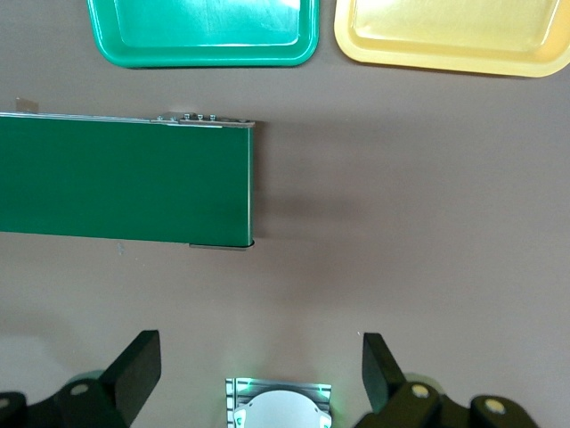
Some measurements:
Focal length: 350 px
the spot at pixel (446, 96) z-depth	414 mm
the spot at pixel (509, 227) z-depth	481 mm
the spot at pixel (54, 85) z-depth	434 mm
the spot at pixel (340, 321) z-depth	567 mm
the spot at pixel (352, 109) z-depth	426 mm
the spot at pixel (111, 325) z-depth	599 mm
